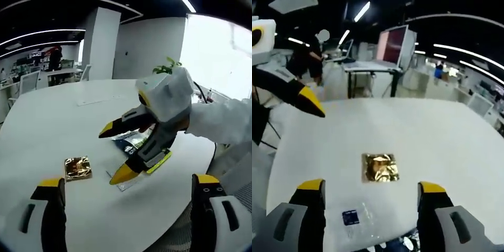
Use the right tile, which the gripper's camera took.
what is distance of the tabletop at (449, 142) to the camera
0.285 metres
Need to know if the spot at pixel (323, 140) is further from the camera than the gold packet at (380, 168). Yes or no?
Yes
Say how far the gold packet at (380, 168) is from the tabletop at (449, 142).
0.233 metres
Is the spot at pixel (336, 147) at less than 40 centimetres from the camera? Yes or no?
Yes
